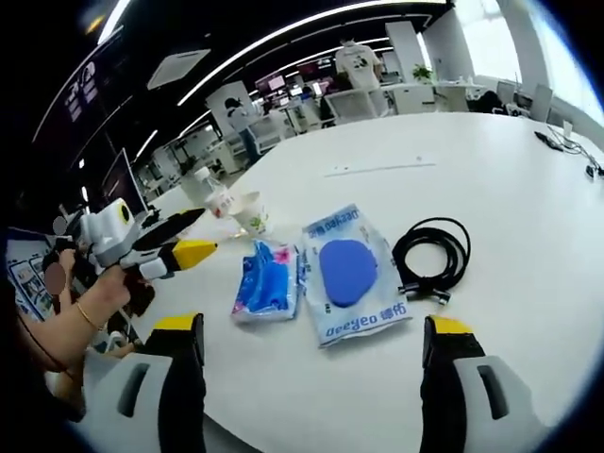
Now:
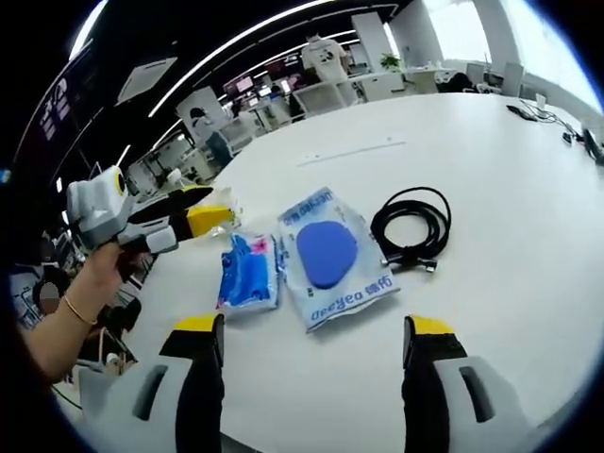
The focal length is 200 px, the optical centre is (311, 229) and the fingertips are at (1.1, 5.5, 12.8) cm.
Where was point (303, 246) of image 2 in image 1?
[325, 262]
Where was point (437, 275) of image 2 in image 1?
[450, 306]
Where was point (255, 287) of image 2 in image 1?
[274, 296]
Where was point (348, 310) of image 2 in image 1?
[362, 332]
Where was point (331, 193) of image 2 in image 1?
[358, 212]
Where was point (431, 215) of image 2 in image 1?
[451, 246]
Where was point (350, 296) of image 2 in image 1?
[365, 319]
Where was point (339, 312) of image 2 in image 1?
[353, 333]
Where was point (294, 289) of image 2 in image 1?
[313, 303]
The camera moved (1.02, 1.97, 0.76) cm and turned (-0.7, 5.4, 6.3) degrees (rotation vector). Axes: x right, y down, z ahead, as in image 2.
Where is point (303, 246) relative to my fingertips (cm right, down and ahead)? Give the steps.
Same point in image 1: (325, 262)
Lens distortion: small
With the camera's turn undone = (325, 262) rotated by (0.7, -5.4, -6.3) degrees = (310, 259)
Disparity in y = 259 − 246 = 13 px
Pixels from centre = 259 − 229 = 30 px
Depth = (focal length × move down − pixels from centre × move ahead) / disparity = (200 × 1.97 − 30 × 0.76) / 13 = (394 − 22.8) / 13 = 371.2 / 13 = 28.6 cm
Right of the camera = (x − centre x) × depth / focal length = (303 − 311) × 28.6 / 200 = -1.1 cm
Down from the camera = (y − centre y) × depth / focal length = (246 − 229) × 28.6 / 200 = 2.4 cm
From the fingertips = (right, down, depth) − fingertips = (-1.1, 2.4, 28.6) − (1.1, 5.5, 12.8) = (-2.2, -3.1, 15.8) cm
Would the fingertips close on that exact spot? no
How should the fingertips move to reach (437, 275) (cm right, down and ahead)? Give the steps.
Same point in image 1: (450, 306)
Lens distortion: too large to triangulate
Depth by eye ≈ 18.5 cm
Right of the camera ≈ 14.0 cm
Down from the camera ≈ 5.0 cm
From the fingertips = (right, down, depth) − fingertips = (14.0, 5.0, 18.5) − (1.1, 5.5, 12.8) = (12.9, -0.5, 5.7) cm
Would the fingertips close on that exact spot? no
